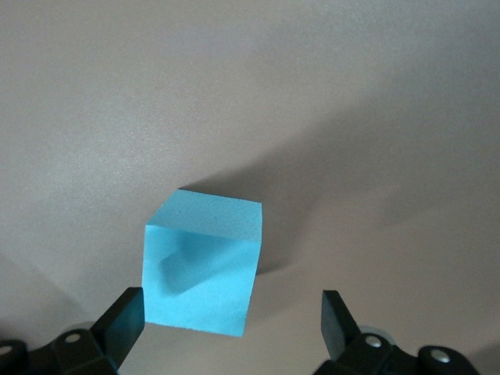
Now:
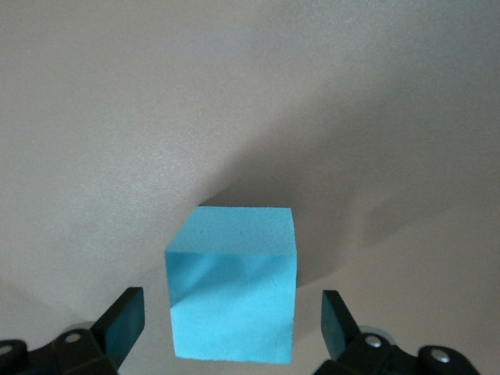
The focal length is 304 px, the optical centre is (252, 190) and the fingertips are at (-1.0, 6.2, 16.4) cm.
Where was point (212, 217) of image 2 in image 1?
[191, 201]
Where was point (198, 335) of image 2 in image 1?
[164, 303]
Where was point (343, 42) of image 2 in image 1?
[328, 66]
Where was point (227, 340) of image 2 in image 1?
[189, 310]
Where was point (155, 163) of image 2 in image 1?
[143, 144]
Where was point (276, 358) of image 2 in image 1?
[230, 331]
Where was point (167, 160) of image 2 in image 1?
[156, 142]
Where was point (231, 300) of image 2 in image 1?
[198, 274]
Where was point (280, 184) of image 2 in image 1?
[255, 181]
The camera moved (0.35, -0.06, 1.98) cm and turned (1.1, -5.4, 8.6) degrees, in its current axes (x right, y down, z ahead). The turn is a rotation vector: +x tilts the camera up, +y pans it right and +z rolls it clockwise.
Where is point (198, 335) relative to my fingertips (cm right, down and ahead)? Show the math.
Same point in image 1: (164, 303)
Lens distortion: small
With the camera's turn undone = (164, 303) rotated by (-1.1, 5.4, -8.6) degrees = (212, 317)
Shift in y = 317 - 335 = -18 px
Pixels from centre = 317 - 190 = 127 px
Depth = (focal length · move down - pixels from centre · move ahead) / shift = (304 · (-0.06) - 127 · 1.98) / (-18) = (-18.24 - 251.46) / (-18) = -269.7 / (-18) = 15.0 cm
Right of the camera = (x - centre x) · depth / focal length = (198 - 252) · 15.0 / 304 = -2.7 cm
Down from the camera = (y - centre y) · depth / focal length = (335 - 190) · 15.0 / 304 = 7.2 cm
From the fingertips = (right, down, depth) - fingertips = (-2.7, 7.2, 15.0) - (-1.0, 6.2, 16.4) = (-1.7, 1.0, -1.4) cm
Between the fingers? yes
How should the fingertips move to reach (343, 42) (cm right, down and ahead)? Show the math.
Same point in image 1: (328, 66)
Lens distortion: small
With the camera's turn undone = (328, 66) rotated by (-1.1, 5.4, -8.6) degrees = (339, 57)
Shift in y = 57 - 42 = 15 px
Pixels from centre = 57 - 190 = -133 px
Depth = (focal length · move down - pixels from centre · move ahead) / shift = (304 · (-0.06) - (-133) · 1.98) / 15 = (-18.24 - (-263.34)) / 15 = 245.1 / 15 = 16.3 cm
Right of the camera = (x - centre x) · depth / focal length = (343 - 252) · 16.3 / 304 = 4.9 cm
Down from the camera = (y - centre y) · depth / focal length = (42 - 190) · 16.3 / 304 = -7.9 cm
From the fingertips = (right, down, depth) - fingertips = (4.9, -7.9, 16.3) - (-1.0, 6.2, 16.4) = (5.9, -14.1, -0.1) cm
Between the fingers? no
